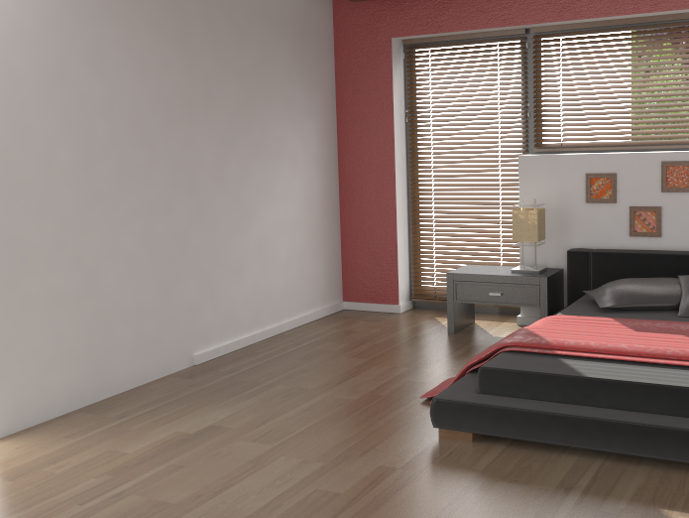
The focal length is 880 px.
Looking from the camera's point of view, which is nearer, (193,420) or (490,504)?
(490,504)

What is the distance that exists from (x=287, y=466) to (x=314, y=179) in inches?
129

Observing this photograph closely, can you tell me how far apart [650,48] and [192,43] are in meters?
3.03

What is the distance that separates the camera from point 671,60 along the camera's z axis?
5873 millimetres

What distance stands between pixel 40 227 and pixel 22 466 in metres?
1.18

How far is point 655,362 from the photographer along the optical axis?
390 cm

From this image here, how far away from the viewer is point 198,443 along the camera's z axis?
4.03 meters

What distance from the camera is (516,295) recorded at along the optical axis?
582cm

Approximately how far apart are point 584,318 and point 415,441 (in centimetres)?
138

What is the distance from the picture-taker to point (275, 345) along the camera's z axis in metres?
5.89

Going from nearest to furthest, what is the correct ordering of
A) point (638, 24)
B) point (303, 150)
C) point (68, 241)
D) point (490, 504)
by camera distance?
point (490, 504) → point (68, 241) → point (638, 24) → point (303, 150)

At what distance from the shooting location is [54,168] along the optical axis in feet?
14.4

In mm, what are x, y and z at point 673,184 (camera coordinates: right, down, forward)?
(2117, -482, 5657)

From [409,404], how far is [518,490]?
46.6 inches

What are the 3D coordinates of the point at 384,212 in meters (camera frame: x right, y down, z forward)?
(0.31, -0.36, 6.80)

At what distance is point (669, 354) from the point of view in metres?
3.94

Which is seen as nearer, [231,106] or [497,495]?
[497,495]

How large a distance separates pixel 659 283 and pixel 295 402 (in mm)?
2271

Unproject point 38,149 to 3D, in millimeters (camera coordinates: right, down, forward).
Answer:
(-1510, -540, 4309)

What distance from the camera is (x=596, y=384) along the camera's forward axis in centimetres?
375

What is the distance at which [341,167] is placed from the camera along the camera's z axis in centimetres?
693

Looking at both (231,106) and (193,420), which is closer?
(193,420)

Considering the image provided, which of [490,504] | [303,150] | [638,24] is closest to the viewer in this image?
[490,504]
